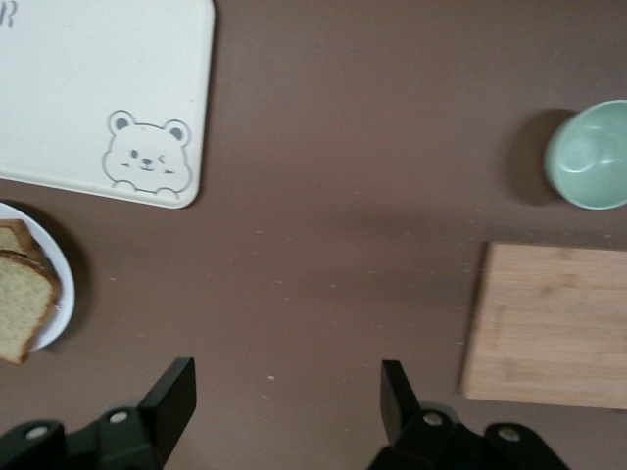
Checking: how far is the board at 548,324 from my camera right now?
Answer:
Estimated at 20.3 inches.
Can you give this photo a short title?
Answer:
Kitchen Items on a Brown Table
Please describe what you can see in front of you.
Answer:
I see a brown surface scattered with small crumbs or specks. A white board with a bear drawing is at the upper left, a white plate with sliced bread is at the left edge, and a light green bowl and a wooden board are on the right. My two black gripper fingers show at the bottom, with nothing between them.
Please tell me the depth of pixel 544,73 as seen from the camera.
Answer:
17.6 inches or so.
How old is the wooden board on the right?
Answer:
I can't tell its age from a photo.
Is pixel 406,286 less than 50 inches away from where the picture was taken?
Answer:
Yes.
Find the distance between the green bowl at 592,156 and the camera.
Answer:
Around 18.0 inches.
